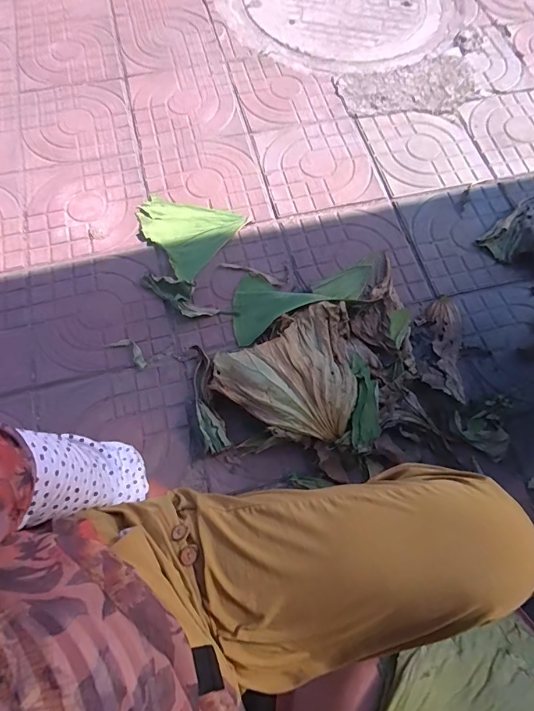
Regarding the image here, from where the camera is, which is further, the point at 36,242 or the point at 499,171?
the point at 499,171

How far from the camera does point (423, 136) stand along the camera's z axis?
3.869ft

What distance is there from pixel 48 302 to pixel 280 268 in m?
0.55

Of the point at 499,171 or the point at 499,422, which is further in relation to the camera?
the point at 499,171

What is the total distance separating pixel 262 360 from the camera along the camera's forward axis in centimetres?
78.1

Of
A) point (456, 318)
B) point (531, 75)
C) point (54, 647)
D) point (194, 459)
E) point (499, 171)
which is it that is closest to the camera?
point (54, 647)

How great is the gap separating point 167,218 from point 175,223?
2.8cm

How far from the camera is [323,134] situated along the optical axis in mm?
1165

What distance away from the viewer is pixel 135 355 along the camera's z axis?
879mm

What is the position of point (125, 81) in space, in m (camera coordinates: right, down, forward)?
(-0.440, -0.856, 1.252)

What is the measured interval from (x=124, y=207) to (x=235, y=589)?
38.35 inches

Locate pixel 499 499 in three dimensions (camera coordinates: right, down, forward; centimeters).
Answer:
(19.8, 12.3, 34.2)

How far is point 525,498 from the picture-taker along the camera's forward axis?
791 mm

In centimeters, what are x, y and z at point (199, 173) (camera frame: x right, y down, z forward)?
(-18.4, -49.6, 109.2)

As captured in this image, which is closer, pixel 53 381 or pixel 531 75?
pixel 53 381

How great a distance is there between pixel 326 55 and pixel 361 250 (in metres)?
0.80

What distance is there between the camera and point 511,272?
3.292 ft

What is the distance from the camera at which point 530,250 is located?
99.1 cm

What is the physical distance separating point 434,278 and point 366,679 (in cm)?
82.6

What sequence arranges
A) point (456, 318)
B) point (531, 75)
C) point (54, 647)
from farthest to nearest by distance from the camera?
point (531, 75) → point (456, 318) → point (54, 647)

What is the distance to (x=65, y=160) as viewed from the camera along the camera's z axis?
3.640ft

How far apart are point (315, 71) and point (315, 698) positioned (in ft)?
5.23

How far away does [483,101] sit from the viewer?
1.25 metres
